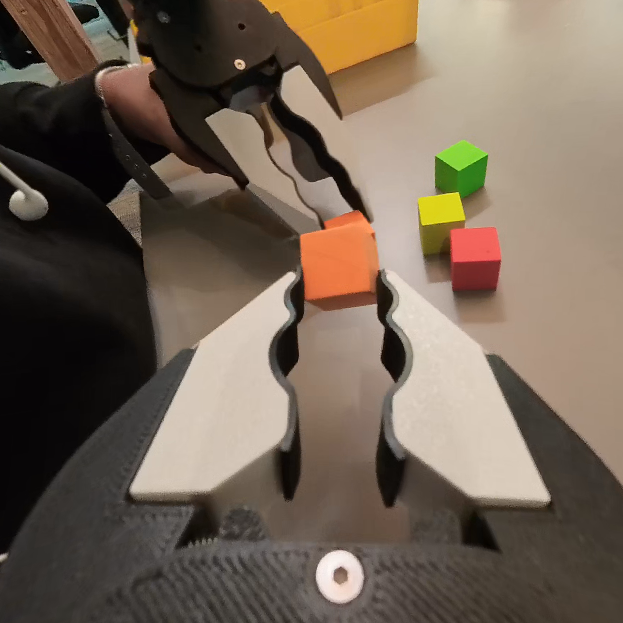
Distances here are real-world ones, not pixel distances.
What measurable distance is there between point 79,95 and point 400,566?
34.3 cm

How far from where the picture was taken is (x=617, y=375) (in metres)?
0.173

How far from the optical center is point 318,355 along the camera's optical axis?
0.224 metres

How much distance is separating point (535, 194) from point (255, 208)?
8.21 inches

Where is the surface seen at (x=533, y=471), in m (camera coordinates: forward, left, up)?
(0.064, -0.038, -0.027)

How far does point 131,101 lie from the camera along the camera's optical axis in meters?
0.269

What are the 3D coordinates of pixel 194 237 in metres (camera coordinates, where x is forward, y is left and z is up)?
(0.317, 0.090, 0.059)

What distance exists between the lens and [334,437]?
0.638ft

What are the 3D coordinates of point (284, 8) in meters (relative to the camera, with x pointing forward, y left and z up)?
(0.363, 0.023, 0.281)

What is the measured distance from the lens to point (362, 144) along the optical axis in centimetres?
33.4

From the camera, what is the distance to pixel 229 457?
0.071 m

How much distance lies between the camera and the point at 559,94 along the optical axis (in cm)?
30.6

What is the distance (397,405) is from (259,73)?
0.224 metres

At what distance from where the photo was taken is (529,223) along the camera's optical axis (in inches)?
9.38

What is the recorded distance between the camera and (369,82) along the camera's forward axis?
15.59 inches
